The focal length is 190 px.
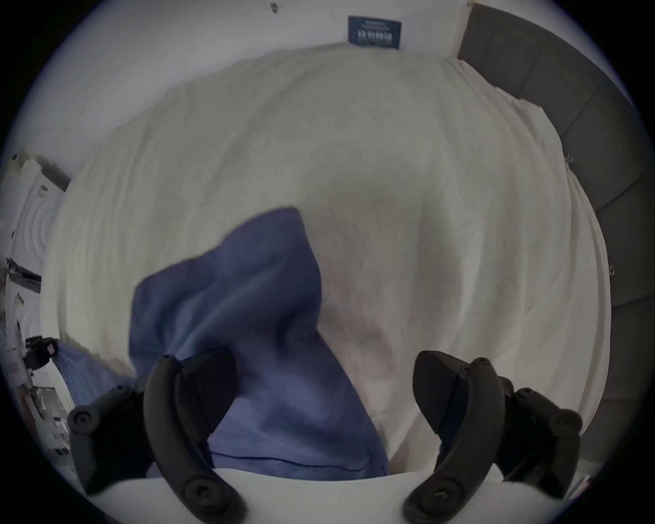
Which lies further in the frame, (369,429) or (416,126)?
(416,126)

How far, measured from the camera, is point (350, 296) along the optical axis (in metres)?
0.113

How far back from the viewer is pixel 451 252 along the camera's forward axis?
0.378 ft

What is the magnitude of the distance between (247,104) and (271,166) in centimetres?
15.7

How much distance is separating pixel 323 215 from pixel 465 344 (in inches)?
5.13

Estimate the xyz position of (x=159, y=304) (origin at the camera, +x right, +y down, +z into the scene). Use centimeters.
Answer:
(-12.1, 3.0, 10.3)

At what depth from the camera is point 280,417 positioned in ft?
0.300

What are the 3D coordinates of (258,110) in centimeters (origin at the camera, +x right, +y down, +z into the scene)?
(-8.6, -19.0, 18.3)

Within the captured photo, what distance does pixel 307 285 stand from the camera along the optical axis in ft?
0.365

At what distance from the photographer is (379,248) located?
120 millimetres

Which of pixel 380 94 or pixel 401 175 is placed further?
pixel 380 94

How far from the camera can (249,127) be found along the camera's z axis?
0.560 ft

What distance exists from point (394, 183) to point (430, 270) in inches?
2.77

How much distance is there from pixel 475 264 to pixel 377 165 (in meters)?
0.106

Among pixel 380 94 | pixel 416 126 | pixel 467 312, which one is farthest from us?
pixel 380 94

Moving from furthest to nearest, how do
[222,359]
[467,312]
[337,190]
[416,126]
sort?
[416,126] > [337,190] > [467,312] > [222,359]

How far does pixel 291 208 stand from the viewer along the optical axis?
0.424ft

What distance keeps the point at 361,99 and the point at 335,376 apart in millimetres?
273

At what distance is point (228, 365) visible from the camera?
0.087 meters

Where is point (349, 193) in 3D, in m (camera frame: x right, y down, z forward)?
(0.015, -0.049, 0.133)

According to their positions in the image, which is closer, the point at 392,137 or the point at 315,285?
the point at 315,285

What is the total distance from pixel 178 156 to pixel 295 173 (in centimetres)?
17.5

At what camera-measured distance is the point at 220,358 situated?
8.2 cm
